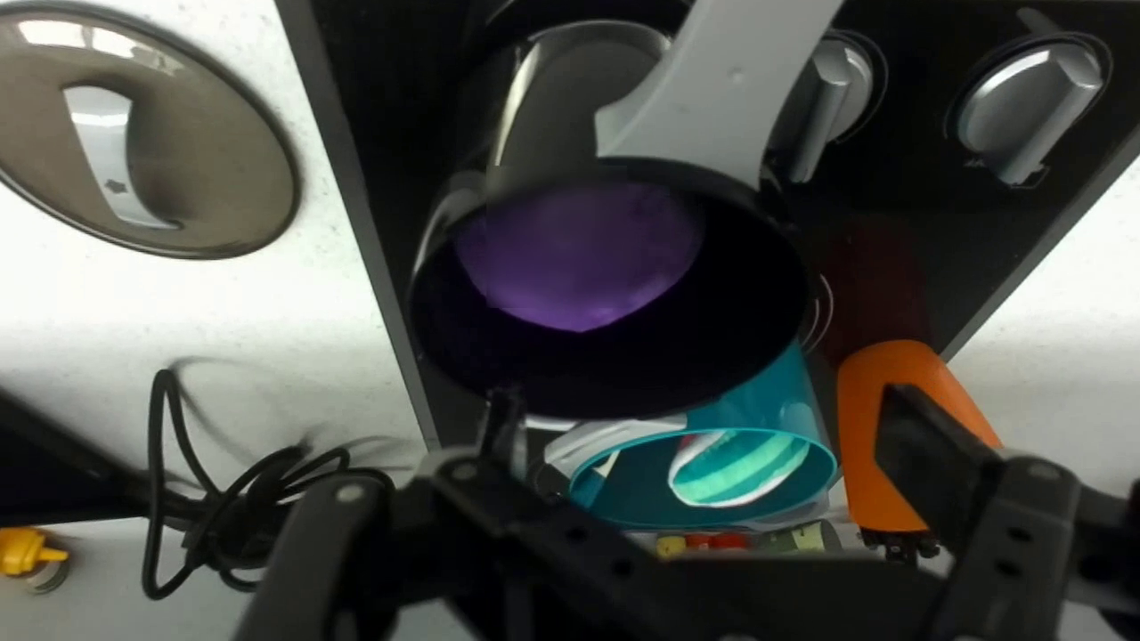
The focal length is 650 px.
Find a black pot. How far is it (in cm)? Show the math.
Pixel: (651, 366)
Opposite edges: (472, 77), (673, 412)
Size in the image = √((673 - 472)² + (412 - 77)²) = 391 px
Actual size ≈ 12.9 cm
Depth = focal length × actual size / size in the image = 650 × 12.9 / 391 = 21.4 cm
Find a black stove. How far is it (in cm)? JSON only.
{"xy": [928, 215], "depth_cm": 26.7}
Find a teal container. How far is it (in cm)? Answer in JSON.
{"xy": [769, 406], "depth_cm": 24.4}
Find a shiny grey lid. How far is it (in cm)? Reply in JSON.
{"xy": [144, 152], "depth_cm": 23.0}
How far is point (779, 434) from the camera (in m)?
0.239
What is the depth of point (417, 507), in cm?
11.3
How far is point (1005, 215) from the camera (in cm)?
26.8
